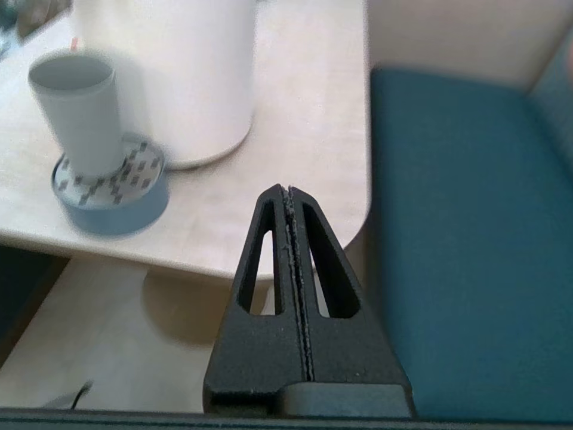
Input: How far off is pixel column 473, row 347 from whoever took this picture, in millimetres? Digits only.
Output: 679
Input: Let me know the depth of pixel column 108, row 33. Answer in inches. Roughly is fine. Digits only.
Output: 14
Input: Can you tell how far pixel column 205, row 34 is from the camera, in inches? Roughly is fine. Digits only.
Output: 15
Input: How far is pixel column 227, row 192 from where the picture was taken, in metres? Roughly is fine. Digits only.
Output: 0.47
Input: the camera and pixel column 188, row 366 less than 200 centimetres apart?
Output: yes
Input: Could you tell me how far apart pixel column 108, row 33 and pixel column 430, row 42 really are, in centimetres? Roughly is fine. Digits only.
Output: 131
